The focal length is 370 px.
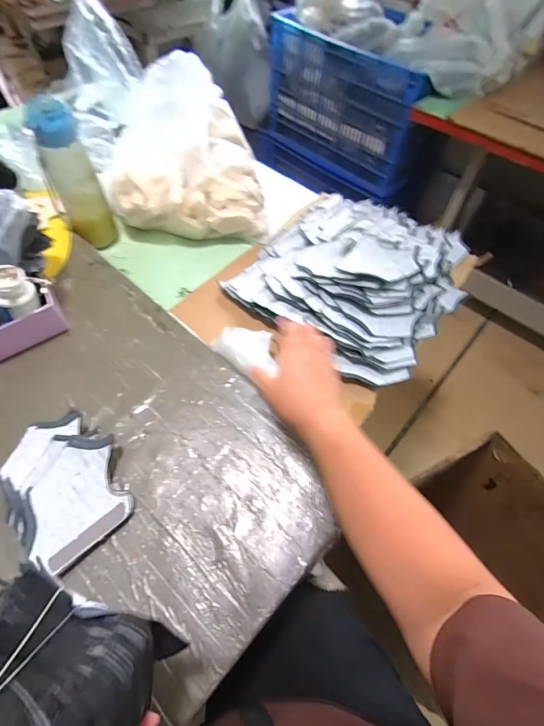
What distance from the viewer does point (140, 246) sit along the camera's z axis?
2.432 ft

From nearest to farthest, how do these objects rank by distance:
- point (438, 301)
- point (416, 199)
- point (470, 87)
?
point (438, 301) → point (470, 87) → point (416, 199)

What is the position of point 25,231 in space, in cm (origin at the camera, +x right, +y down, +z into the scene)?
(-35.8, -19.0, 53.2)

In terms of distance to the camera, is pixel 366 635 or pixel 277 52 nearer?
pixel 366 635

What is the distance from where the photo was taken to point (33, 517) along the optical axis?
1.309ft

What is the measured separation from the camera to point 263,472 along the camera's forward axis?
0.451 metres

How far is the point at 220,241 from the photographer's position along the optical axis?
2.456 feet

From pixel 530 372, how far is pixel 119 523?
1543 mm

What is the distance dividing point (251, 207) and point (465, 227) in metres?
1.237

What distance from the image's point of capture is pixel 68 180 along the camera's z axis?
603mm

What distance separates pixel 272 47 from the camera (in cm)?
140.0

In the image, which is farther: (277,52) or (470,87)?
(277,52)

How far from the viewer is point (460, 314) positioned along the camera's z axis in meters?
1.536

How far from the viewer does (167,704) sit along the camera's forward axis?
33.5cm

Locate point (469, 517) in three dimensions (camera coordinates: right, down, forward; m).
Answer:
(0.425, 0.334, 0.792)

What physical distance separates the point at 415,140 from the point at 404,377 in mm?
1069

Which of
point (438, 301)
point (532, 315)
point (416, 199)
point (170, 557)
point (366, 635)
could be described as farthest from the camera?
point (416, 199)

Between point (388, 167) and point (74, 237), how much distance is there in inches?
43.66

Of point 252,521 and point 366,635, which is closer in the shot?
point 252,521

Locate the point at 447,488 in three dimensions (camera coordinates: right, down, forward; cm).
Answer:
(38.3, 27.3, 80.4)

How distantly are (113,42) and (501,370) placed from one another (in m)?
1.601

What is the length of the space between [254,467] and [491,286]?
5.585 ft

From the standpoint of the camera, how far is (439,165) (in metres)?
1.672
